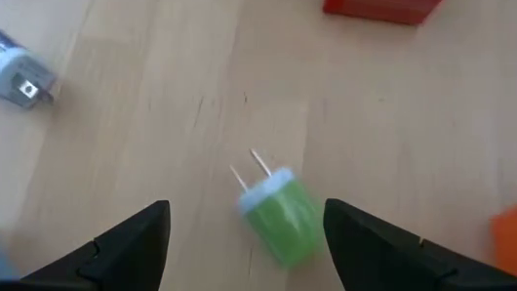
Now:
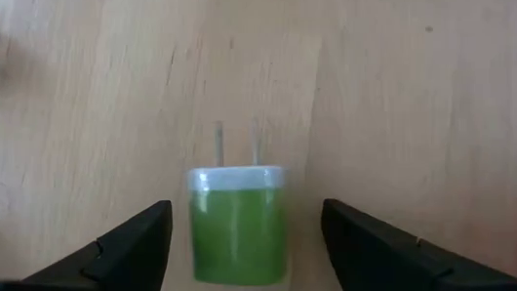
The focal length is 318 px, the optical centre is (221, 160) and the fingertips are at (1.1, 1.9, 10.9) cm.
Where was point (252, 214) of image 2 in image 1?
[276, 214]
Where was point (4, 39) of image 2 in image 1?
[60, 79]
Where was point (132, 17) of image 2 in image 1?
[169, 72]
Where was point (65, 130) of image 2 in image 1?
[107, 154]
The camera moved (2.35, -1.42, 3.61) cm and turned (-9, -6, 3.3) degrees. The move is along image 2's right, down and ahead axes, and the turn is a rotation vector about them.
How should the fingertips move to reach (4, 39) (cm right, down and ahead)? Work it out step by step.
In image 1: (60, 79)
Lens distortion: small
Corrected for the turn = (60, 79) rotated by (9, 6, -3.3) degrees = (87, 37)
Disparity in x = 87 - 4 = 83 px
Pixels from centre = 87 - 221 = -134 px
Depth = (focal length · move right - pixels from centre · move ahead) / disparity = (318 · 2.35 - (-134) · 3.61) / 83 = (747.3 - (-483.74)) / 83 = 1231.04 / 83 = 14.8 cm
Right of the camera = (x - centre x) · depth / focal length = (4 - 221) · 14.8 / 318 = -10.1 cm
Down from the camera = (y - centre y) · depth / focal length = (39 - 160) · 14.8 / 318 = -5.6 cm
Offset = (right, down, depth) - fingertips = (-10.1, -5.6, 14.8) - (1.1, 1.9, 10.9) = (-11.2, -7.5, 3.9) cm
Would closing now pinch that exact spot? no
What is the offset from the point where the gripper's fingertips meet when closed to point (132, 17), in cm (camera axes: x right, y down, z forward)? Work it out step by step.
In image 1: (169, 72)
Lens distortion: small
Corrected for the turn = (169, 72) rotated by (9, 6, -3.3) degrees = (194, 19)
Disparity in x = 194 - 132 = 62 px
Pixels from centre = 194 - 221 = -27 px
Depth = (focal length · move right - pixels from centre · move ahead) / disparity = (318 · 2.35 - (-27) · 3.61) / 62 = (747.3 - (-97.47)) / 62 = 844.77 / 62 = 13.6 cm
Right of the camera = (x - centre x) · depth / focal length = (132 - 221) · 13.6 / 318 = -3.8 cm
Down from the camera = (y - centre y) · depth / focal length = (17 - 160) · 13.6 / 318 = -6.1 cm
Offset = (right, down, depth) - fingertips = (-3.8, -6.1, 13.6) - (1.1, 1.9, 10.9) = (-4.9, -8.0, 2.7) cm
Would closing now pinch that exact spot? no
